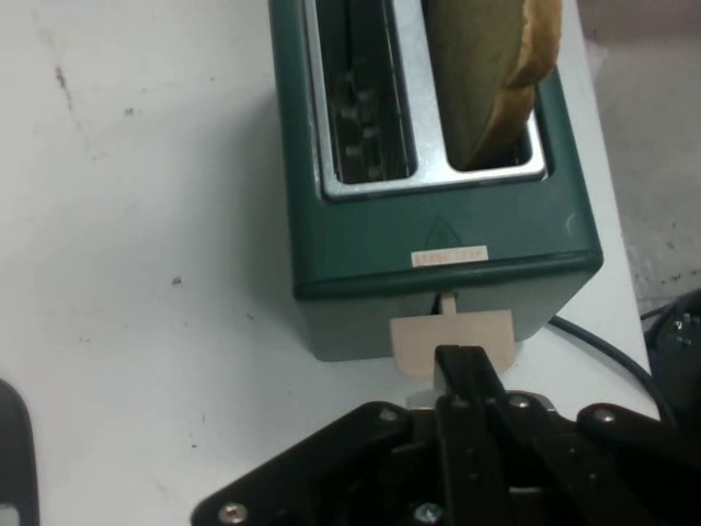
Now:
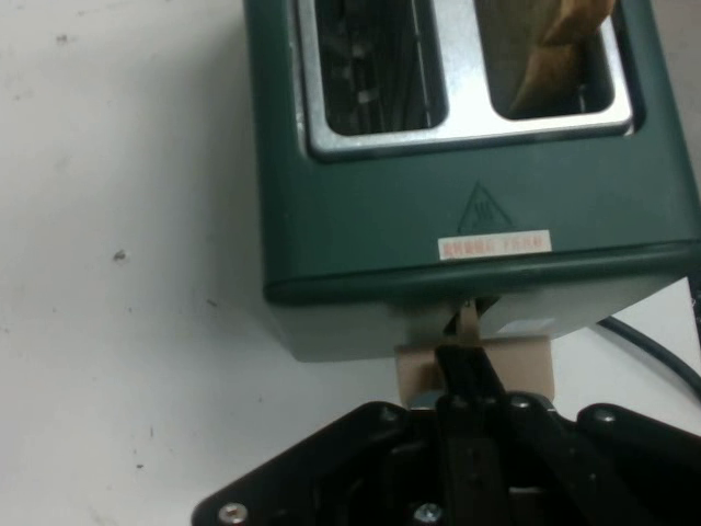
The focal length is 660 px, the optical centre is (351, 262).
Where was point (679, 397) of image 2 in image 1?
[627, 388]
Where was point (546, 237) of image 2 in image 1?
[484, 250]
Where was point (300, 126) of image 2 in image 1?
[317, 178]
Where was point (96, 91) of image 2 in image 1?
[157, 152]
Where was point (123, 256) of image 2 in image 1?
[179, 282]
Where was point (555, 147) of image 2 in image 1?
[492, 189]
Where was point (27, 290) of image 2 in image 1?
[104, 309]
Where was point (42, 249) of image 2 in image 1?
[115, 276]
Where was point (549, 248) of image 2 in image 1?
[486, 257]
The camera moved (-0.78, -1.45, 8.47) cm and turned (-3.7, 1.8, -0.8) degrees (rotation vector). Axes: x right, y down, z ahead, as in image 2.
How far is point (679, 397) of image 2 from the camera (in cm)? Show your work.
Match in image 1: (627, 388)
Lens distortion: small
Without the rotation = (627, 388) rotated by (3.7, -1.8, 0.8) degrees = (599, 347)
Parallax in x = 599 - 679 = -80 px
Pixels from centre = 599 - 351 = 248 px
Depth = (focal length * move right - pixels from centre * move ahead) / parallax = (660 * (-0.78) - 248 * 8.47) / (-80) = (-514.8 - 2100.56) / (-80) = -2615.36 / (-80) = 32.7 cm
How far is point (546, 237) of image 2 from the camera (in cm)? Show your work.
Match in image 1: (484, 250)
Lens distortion: small
Without the rotation = (484, 250) rotated by (3.7, -1.8, 0.8) degrees = (463, 209)
Parallax in x = 463 - 546 = -83 px
Pixels from centre = 463 - 351 = 112 px
Depth = (focal length * move right - pixels from centre * move ahead) / parallax = (660 * (-0.78) - 112 * 8.47) / (-83) = (-514.8 - 948.64) / (-83) = -1463.44 / (-83) = 17.6 cm
